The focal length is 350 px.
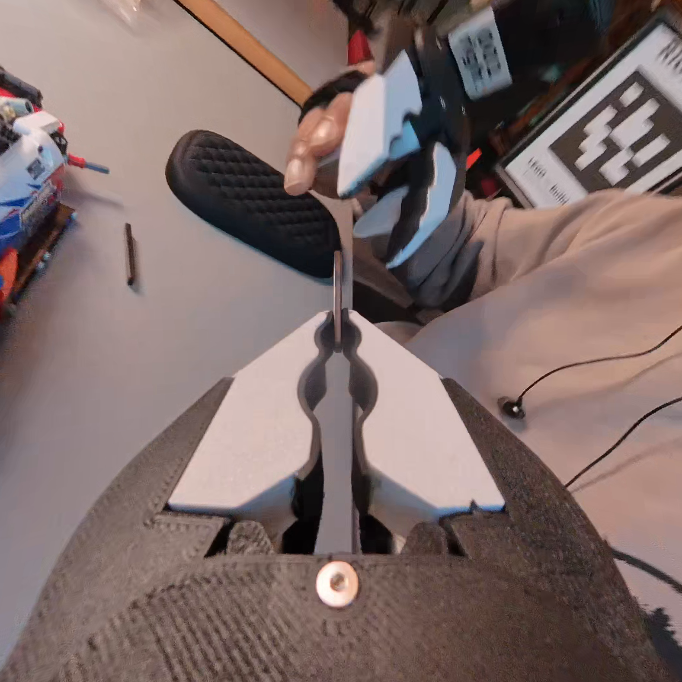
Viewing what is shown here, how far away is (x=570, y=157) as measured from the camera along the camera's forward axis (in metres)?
0.63

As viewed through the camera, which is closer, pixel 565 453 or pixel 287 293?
pixel 565 453

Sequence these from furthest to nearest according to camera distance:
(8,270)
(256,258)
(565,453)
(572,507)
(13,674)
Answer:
(256,258), (565,453), (8,270), (572,507), (13,674)

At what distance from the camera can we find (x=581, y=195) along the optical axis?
0.63m

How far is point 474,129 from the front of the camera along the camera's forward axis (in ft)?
3.44

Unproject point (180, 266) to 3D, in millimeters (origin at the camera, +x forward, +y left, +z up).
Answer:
(259, 120, 55)

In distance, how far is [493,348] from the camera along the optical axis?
282 millimetres

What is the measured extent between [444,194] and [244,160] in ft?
0.80

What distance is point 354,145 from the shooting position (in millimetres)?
153

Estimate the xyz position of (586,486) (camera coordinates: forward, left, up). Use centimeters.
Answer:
(20.0, -14.1, -8.4)

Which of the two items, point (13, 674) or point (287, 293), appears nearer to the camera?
point (13, 674)

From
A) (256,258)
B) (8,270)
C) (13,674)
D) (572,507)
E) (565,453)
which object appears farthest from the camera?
(256,258)

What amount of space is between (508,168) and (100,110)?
68.3 cm

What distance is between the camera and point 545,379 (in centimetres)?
24.8

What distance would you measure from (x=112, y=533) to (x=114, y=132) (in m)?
0.34

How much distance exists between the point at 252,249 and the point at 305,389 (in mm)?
257

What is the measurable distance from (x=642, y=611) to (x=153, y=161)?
43.8 centimetres

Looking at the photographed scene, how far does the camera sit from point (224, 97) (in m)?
0.45

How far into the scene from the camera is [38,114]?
0.20 meters

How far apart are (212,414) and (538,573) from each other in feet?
0.23

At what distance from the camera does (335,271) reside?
0.532ft

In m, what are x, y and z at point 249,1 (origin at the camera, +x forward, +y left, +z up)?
(0.628, 0.164, 0.604)
